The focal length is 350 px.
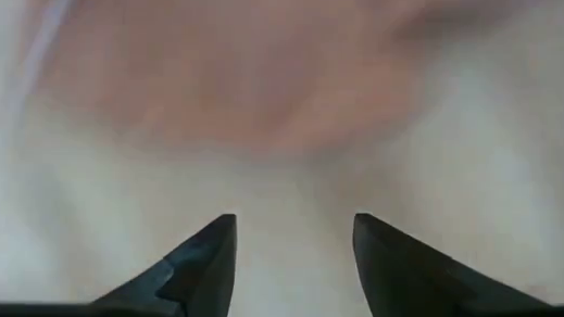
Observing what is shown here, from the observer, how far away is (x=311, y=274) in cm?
17.0

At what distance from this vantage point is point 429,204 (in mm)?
165

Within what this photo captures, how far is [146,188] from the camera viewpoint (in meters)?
0.170

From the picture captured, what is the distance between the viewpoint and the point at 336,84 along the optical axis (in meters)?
0.164

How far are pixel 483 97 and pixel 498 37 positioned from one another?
1.05 inches

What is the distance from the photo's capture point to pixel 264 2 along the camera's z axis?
6.44 inches

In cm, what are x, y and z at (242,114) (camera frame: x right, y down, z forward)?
(-1.9, -2.1, 16.7)

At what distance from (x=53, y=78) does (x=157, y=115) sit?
0.182ft

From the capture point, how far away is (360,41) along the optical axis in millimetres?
163

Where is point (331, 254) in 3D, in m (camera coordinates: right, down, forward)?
(0.024, 0.046, 0.169)

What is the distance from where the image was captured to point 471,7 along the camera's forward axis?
0.160m

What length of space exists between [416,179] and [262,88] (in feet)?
0.273

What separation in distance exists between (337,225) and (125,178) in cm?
10.6

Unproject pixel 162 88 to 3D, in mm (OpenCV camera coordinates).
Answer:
(-57, -34, 168)

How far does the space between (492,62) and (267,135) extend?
105 mm

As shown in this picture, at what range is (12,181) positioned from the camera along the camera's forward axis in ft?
0.566

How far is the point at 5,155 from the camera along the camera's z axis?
0.565 feet

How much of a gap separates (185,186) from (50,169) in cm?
7.0
